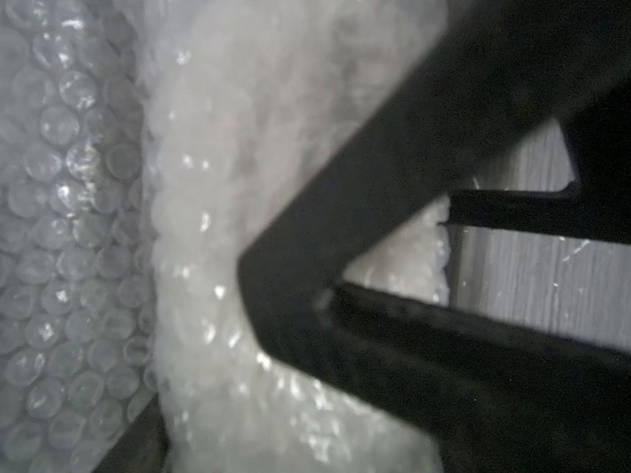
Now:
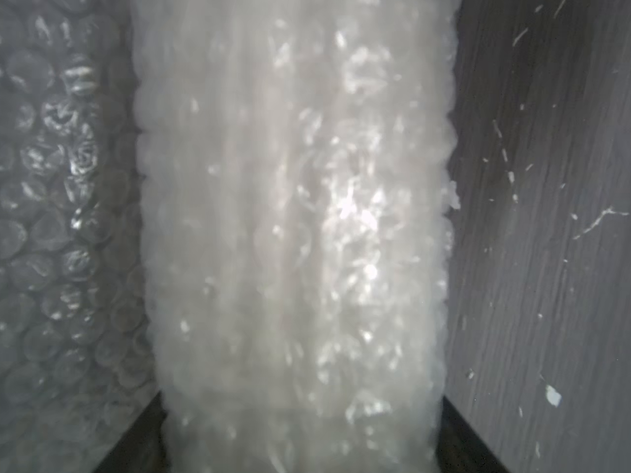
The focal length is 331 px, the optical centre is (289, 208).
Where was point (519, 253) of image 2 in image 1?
[503, 283]
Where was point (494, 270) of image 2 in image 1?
[476, 303]
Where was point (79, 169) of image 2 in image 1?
moved
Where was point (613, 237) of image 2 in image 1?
[608, 254]
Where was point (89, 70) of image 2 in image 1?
moved
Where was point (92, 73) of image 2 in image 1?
moved
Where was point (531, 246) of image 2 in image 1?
[516, 273]
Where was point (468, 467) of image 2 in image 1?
on the gripper
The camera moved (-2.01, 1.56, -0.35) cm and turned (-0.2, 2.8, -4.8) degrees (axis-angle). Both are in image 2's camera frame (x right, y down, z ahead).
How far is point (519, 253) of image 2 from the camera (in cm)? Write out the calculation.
Match in image 1: (503, 283)
Lens distortion: small
Corrected for the turn = (503, 283) rotated by (0.2, -2.8, 4.8) degrees = (474, 296)
Disparity in x = 474 - 519 = -45 px
Pixels from centre = 474 - 289 = 185 px
Depth = (focal length * move right - pixels from centre * move ahead) / disparity = (331 * (-2.01) - 185 * (-0.35)) / (-45) = (-665.31 - (-64.75)) / (-45) = -600.56 / (-45) = 13.3 cm
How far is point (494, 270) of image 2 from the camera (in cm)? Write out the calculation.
Match in image 1: (476, 303)
Lens distortion: small
Corrected for the turn = (476, 303) rotated by (0.2, -2.8, 4.8) degrees = (447, 314)
Disparity in x = 447 - 494 = -47 px
Pixels from centre = 447 - 289 = 158 px
Depth = (focal length * move right - pixels from centre * move ahead) / disparity = (331 * (-2.01) - 158 * (-0.35)) / (-47) = (-665.31 - (-55.3)) / (-47) = -610.01 / (-47) = 13.0 cm
